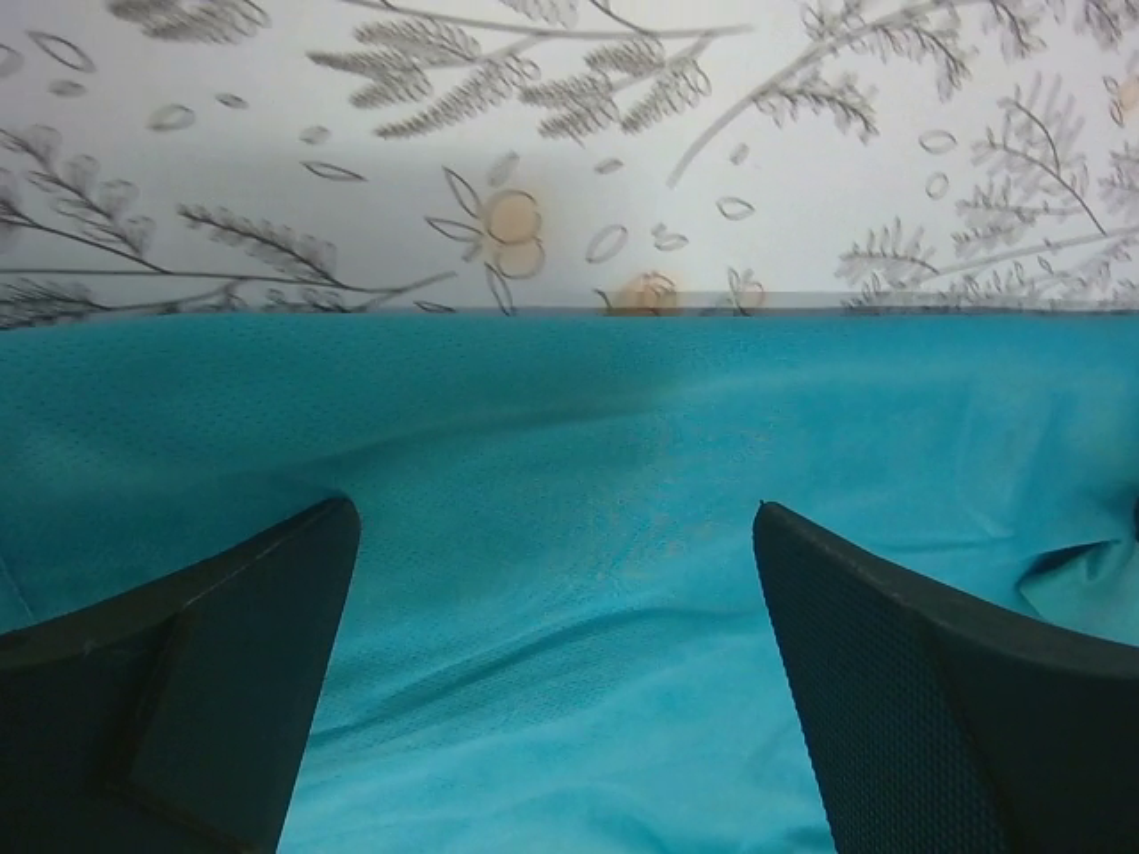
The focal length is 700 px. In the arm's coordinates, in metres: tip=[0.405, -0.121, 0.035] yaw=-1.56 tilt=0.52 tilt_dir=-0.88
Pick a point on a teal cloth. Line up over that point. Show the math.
Teal cloth: at (556, 675)
Going straight down, the gripper lands at: (529, 489)
Error right in the image ≈ 0.005 m
Error up in the image ≈ -0.063 m
Image right, in the arm's axes = (cos(yaw), sin(yaw)) = (cos(-1.56), sin(-1.56)) = (0.011, -1.000)
Image up, in the arm's axes = (-sin(yaw), cos(yaw)) = (1.000, 0.011)
Move = error right · image right + error up · image up = 0.005 · (0.011, -1.000) + (-0.063) · (1.000, 0.011) = (-0.063, -0.006) m
New position = tip + move = (0.405, -0.121) + (-0.063, -0.006) = (0.342, -0.127) m
Length of the move = √((-0.063)² + (-0.006)²) = 0.063 m
Lined up before moving (within 0.02 m)? 0.063 ≥ 0.02, so no
